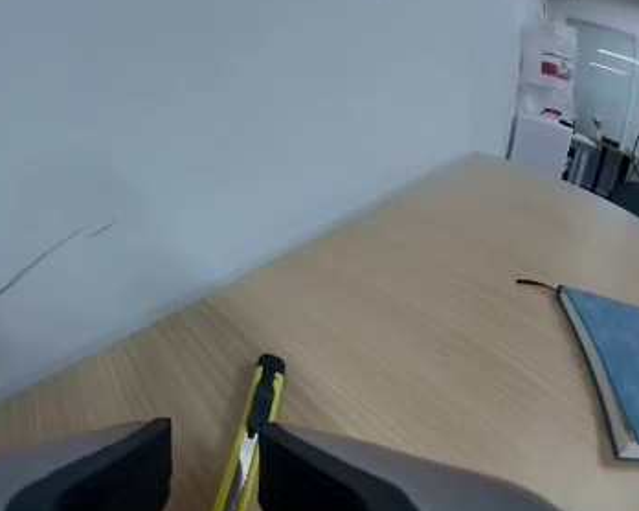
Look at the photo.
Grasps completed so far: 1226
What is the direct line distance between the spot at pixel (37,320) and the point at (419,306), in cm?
~27.9 centimeters
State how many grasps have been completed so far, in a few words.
1226 grasps
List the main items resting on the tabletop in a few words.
Yellow and black utility knife, blue notebook
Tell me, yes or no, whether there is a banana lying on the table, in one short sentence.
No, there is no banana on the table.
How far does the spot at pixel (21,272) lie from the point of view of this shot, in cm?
~10.9 centimeters
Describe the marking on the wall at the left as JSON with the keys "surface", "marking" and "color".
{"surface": "wall", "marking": "thin diagonal streaks", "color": "dark grey"}
